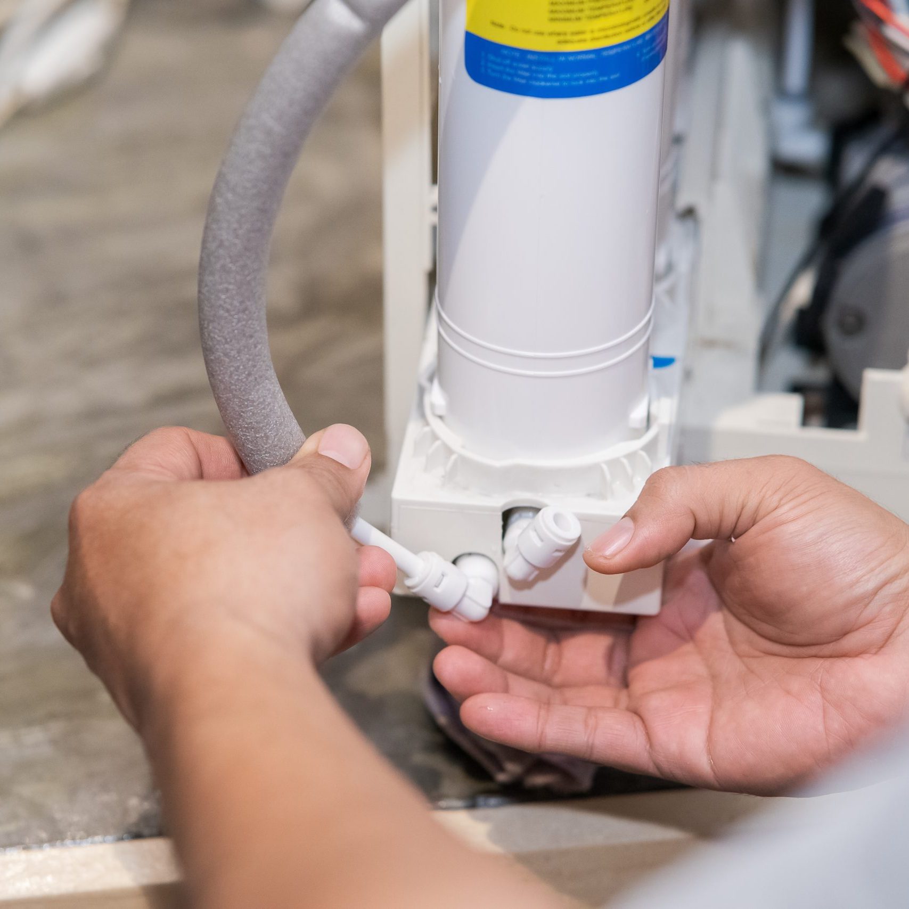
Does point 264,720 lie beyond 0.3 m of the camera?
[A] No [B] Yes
B
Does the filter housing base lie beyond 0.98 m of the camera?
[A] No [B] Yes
A
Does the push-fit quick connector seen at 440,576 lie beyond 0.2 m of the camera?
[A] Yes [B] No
A
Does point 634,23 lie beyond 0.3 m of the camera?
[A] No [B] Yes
B
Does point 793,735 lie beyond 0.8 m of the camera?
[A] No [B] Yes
A
